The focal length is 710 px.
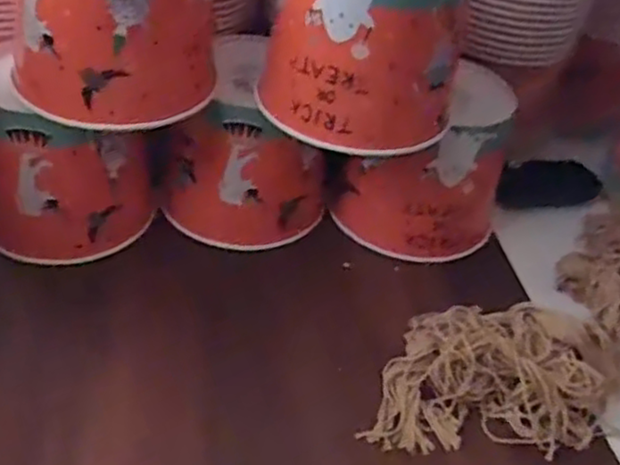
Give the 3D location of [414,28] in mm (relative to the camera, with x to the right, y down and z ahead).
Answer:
(70, -138, 478)

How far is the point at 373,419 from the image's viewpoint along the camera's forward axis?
52.2 centimetres

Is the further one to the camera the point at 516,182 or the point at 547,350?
the point at 516,182

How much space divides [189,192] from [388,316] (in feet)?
0.675

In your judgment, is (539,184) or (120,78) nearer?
(120,78)

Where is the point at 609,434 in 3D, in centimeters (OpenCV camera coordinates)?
(22.5, 15.1, 55.1)

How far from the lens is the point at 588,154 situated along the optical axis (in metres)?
0.801

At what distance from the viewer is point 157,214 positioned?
0.654 meters

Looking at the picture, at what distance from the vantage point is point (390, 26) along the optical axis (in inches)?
18.66

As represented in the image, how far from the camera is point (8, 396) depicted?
1.667 ft

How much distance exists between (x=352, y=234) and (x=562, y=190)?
261 millimetres

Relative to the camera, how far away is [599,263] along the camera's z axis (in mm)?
623

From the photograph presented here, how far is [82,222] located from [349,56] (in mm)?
257

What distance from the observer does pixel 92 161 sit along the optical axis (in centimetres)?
54.8

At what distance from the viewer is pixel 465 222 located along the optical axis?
2.150 feet

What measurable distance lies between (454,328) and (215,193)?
0.770 ft

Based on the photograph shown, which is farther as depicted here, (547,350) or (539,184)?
(539,184)

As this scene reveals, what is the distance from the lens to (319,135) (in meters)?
0.526

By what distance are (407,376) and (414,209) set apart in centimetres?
16.4

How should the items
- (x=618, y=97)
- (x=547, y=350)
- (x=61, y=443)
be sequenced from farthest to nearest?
(x=618, y=97) → (x=547, y=350) → (x=61, y=443)

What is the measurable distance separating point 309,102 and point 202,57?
91 mm

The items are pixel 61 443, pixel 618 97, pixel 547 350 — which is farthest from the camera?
pixel 618 97

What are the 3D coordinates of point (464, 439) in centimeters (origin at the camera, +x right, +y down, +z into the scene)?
(11.0, 14.7, 51.7)
